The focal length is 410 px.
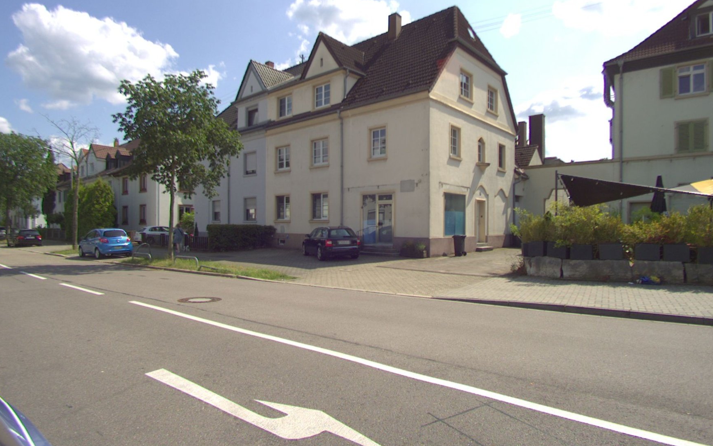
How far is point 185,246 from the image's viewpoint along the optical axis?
80.3 feet

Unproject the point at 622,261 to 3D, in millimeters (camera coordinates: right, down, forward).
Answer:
(6831, 951, 10719)

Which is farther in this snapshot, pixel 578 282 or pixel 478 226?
pixel 478 226

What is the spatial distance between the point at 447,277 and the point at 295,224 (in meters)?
13.2

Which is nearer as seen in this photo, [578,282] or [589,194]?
[578,282]

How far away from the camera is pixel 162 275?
13.6 m

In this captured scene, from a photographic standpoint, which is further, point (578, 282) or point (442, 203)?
point (442, 203)

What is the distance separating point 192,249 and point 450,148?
1694 centimetres

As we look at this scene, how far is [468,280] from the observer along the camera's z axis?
38.9 ft

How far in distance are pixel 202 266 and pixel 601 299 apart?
1296cm

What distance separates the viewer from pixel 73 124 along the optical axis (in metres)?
23.2

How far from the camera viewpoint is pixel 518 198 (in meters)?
27.2

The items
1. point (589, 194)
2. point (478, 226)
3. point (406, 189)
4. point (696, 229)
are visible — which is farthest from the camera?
point (589, 194)

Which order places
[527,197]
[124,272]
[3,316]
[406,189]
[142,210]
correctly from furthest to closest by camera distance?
[142,210] → [527,197] → [406,189] → [124,272] → [3,316]

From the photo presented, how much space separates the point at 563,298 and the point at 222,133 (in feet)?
47.5

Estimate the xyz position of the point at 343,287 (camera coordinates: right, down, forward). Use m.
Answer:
(-0.36, 1.68, 10.93)

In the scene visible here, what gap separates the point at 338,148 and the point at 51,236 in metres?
40.7

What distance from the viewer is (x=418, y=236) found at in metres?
18.5

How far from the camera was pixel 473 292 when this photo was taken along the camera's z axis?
9.67 meters

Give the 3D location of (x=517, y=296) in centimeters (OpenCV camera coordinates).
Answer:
(343, 152, 885)

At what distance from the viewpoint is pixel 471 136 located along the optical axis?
839 inches

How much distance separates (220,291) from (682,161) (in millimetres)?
24719

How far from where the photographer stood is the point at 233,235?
75.3 feet
